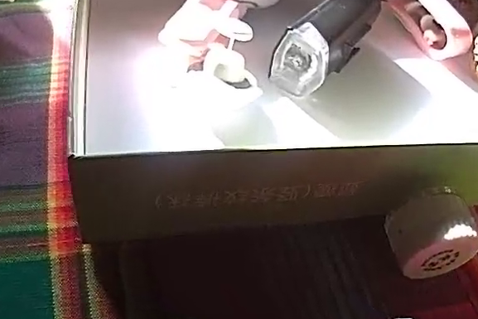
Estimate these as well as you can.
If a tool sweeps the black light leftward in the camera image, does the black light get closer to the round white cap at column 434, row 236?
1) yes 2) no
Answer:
2
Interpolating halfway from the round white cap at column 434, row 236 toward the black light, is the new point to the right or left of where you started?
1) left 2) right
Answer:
1
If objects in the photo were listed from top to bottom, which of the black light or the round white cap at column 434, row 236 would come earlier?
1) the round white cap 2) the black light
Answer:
2
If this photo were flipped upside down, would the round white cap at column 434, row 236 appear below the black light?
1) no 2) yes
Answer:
1
